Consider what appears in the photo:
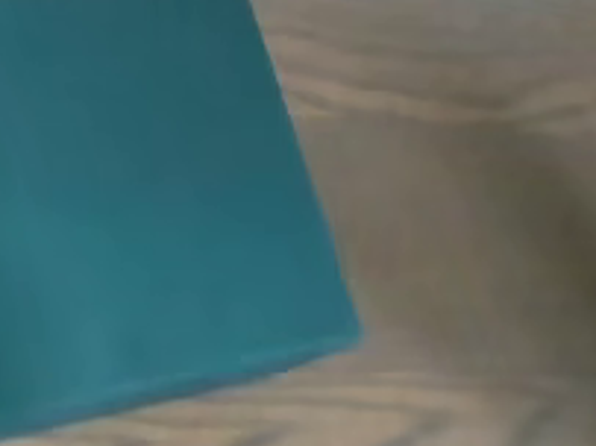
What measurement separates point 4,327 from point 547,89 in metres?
0.480

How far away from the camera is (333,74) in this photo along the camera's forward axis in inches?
23.78

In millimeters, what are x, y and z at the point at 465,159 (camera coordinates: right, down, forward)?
(99, -37, 642)

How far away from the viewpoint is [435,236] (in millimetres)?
604

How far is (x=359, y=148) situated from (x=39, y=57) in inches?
9.85

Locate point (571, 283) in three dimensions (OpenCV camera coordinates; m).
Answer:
(0.166, 0.041, 0.657)

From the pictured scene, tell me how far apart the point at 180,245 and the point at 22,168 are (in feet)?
0.237

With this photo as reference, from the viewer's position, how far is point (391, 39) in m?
0.645

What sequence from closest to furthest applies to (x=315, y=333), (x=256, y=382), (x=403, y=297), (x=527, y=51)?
(x=315, y=333)
(x=256, y=382)
(x=403, y=297)
(x=527, y=51)

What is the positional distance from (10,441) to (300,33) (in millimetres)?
313

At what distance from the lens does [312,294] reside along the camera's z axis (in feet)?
1.390

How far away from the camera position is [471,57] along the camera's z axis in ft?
2.235

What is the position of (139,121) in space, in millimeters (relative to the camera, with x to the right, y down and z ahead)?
(-67, -43, 404)

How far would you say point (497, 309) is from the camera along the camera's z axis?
611 millimetres

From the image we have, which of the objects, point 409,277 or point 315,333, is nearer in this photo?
point 315,333

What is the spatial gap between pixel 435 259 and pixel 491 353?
0.064 metres

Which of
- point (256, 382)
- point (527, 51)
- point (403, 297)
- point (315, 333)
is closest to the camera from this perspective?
point (315, 333)

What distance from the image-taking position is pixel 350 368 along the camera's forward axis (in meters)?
0.531

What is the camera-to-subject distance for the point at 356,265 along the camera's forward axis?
559 millimetres

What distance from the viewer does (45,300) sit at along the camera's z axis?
1.147 ft

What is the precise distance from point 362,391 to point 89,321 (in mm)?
213

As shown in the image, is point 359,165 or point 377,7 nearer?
point 359,165
